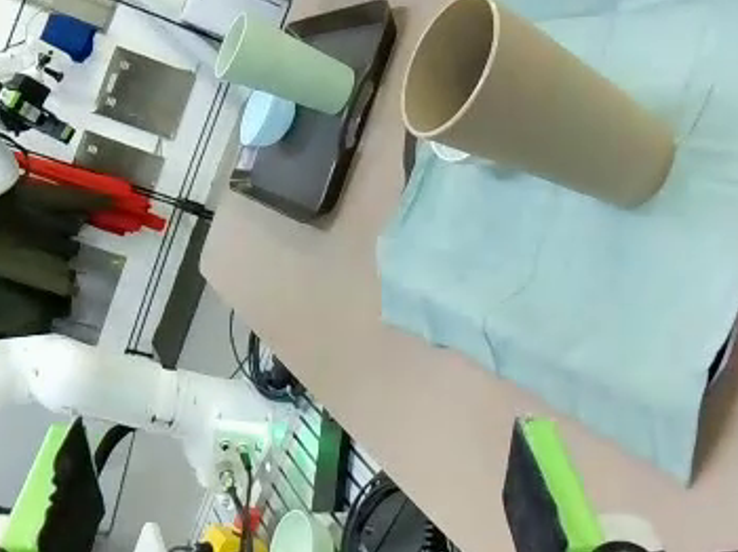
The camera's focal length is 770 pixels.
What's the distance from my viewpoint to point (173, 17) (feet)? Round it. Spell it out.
thirteen feet
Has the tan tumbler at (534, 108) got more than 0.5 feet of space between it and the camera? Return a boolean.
true
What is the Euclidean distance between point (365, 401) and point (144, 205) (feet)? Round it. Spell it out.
twelve feet
